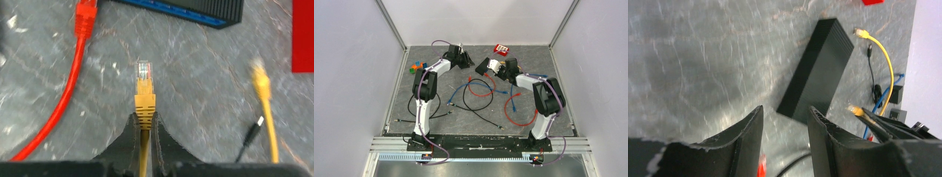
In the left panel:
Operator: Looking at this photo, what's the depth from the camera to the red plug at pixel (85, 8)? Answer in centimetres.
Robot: 14.9
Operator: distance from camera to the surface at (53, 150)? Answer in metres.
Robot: 0.159
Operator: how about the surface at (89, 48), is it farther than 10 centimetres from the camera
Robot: yes
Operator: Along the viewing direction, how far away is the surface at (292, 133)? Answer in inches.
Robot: 10.6
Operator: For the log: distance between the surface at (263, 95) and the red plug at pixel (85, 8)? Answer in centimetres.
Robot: 19.0
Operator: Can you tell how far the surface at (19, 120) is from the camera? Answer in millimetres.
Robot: 150
